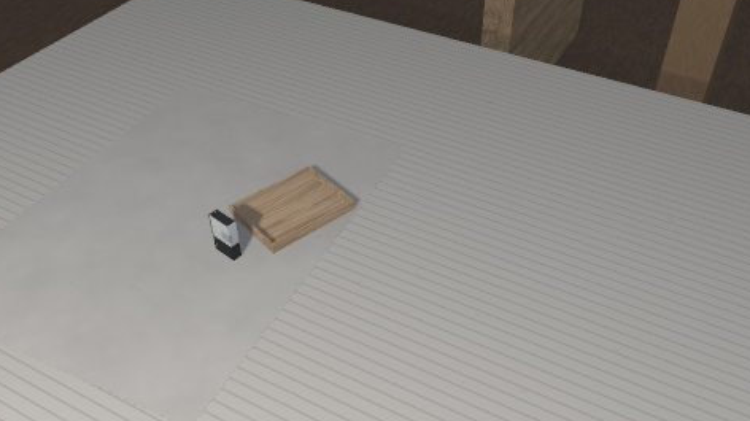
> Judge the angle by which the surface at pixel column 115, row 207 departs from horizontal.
0 degrees
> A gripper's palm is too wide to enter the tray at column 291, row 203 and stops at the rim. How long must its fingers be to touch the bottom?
1.1 cm
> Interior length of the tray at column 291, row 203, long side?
11.7 cm
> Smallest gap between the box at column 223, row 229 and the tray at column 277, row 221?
3.0 cm
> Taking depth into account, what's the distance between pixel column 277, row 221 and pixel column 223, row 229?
8.9 cm
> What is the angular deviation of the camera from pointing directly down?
49 degrees
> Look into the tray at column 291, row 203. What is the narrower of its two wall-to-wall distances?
8.9 cm
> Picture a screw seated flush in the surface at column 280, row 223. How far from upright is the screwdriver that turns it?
0 degrees
